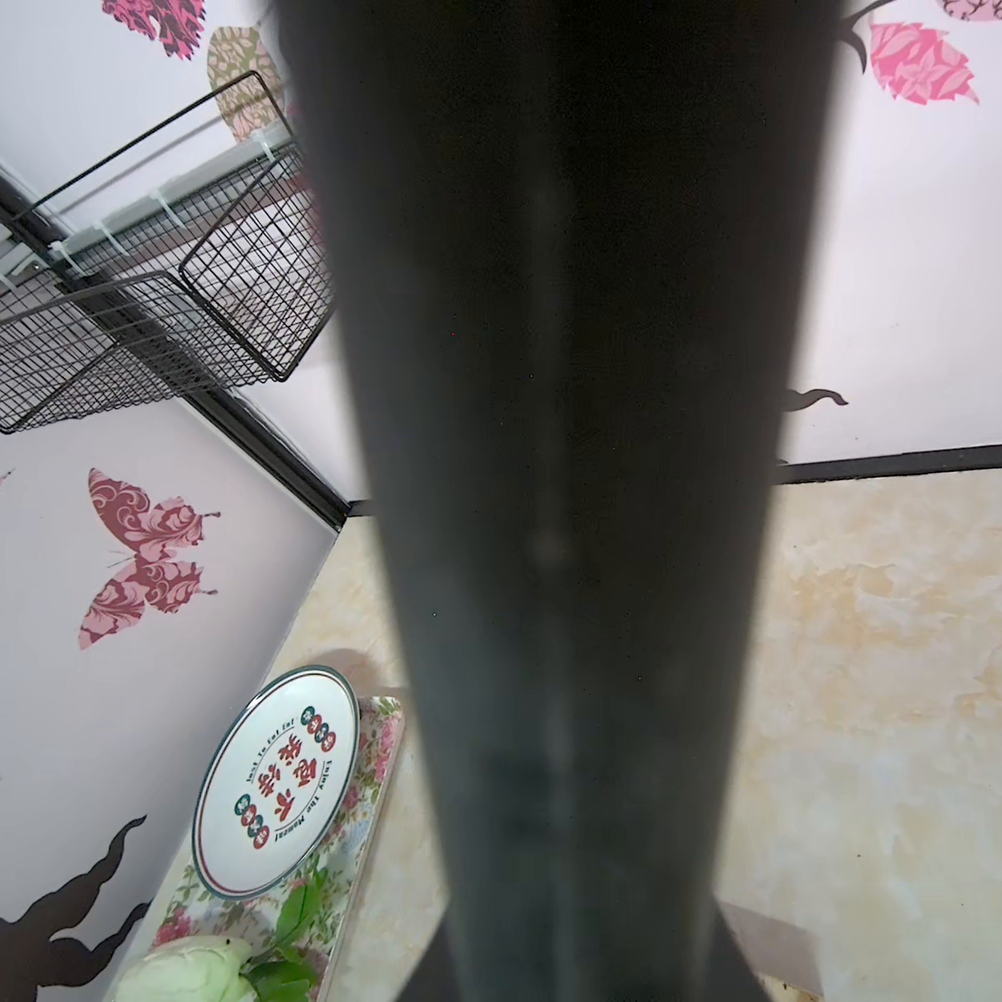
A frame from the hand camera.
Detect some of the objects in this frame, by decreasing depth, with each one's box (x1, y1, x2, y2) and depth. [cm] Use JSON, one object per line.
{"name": "round white plate", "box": [192, 665, 359, 898], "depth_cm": 57.0}
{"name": "floral tray", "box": [154, 696, 404, 999], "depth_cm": 48.4}

